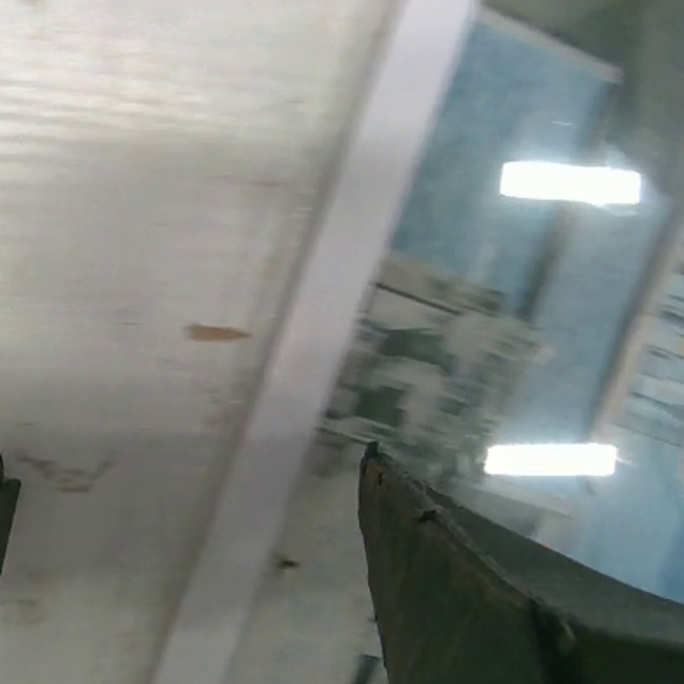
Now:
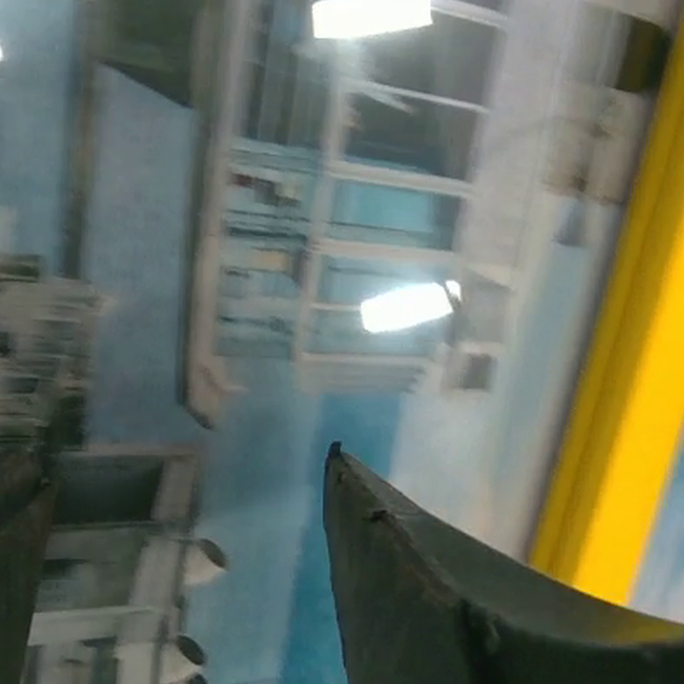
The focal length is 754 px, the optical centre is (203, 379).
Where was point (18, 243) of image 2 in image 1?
[490, 278]
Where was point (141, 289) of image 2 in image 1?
[575, 346]
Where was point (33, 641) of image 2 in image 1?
[372, 656]
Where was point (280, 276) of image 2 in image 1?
out of view
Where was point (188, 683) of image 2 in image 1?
out of view
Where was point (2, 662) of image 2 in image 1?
on the gripper
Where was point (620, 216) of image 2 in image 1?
out of view
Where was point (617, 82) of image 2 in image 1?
out of view
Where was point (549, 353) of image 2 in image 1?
out of view
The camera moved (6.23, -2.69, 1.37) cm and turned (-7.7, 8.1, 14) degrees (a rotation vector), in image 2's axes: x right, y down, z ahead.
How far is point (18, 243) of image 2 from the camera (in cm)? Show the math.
Match in image 1: (490, 278)
Lens distortion: small
Without the rotation = (490, 278) rotated by (7.7, -8.1, -14) degrees = (337, 125)
Parallax in x = 337 - 18 = 319 px
Pixels from centre = 337 - 203 = 134 px
Depth = (focal length × move right - pixels from centre × move ahead) / parallax = (754 × 6.23 - 134 × 1.37) / 319 = (4697.42 - 183.58) / 319 = 4513.84 / 319 = 14.1 cm
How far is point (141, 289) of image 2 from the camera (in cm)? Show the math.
Match in image 1: (575, 346)
Lens distortion: small
Without the rotation = (575, 346) rotated by (7.7, -8.1, -14) degrees = (428, 175)
Parallax in x = 428 - 141 = 287 px
Pixels from centre = 428 - 203 = 225 px
Depth = (focal length × move right - pixels from centre × move ahead) / parallax = (754 × 6.23 - 225 × 1.37) / 287 = (4697.42 - 308.25) / 287 = 4389.17 / 287 = 15.3 cm
